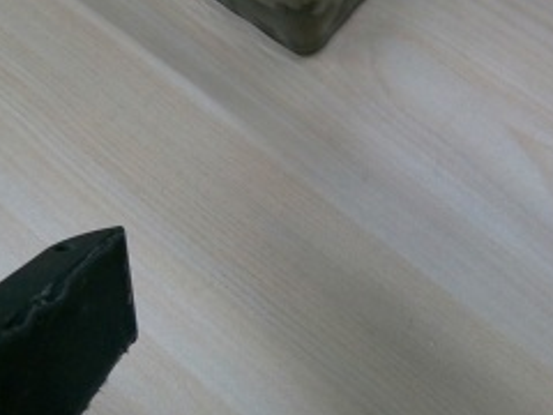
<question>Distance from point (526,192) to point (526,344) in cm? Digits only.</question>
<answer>6</answer>
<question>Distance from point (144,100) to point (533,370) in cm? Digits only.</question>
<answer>19</answer>
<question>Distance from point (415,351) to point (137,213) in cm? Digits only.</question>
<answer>12</answer>
